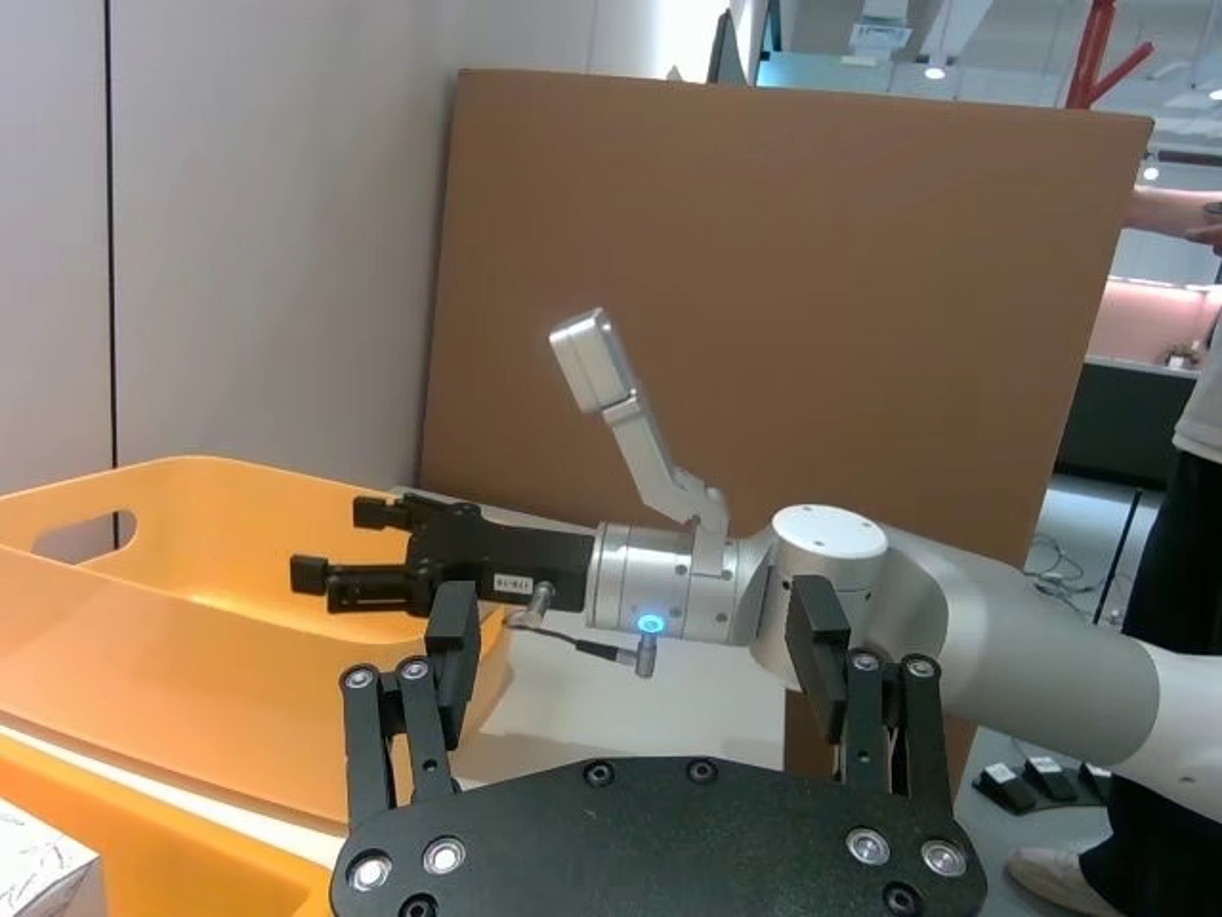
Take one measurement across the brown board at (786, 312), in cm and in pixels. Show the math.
Physical size ≈ 70.7 cm
Edges: (439, 281), (1088, 340)
Size in the image = sqrt((1088 - 439)^2 + (340 - 281)^2) = 652 px
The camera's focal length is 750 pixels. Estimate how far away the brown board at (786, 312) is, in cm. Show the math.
Distance from the camera = focal length * physical size / size in the image = 750 * 70.7 / 652 = 81.3 cm
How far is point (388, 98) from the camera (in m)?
0.764
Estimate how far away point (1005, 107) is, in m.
0.707
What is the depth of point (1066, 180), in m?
0.705
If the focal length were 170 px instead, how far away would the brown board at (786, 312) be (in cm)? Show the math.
Distance from the camera = focal length * physical size / size in the image = 170 * 70.7 / 652 = 18.4 cm
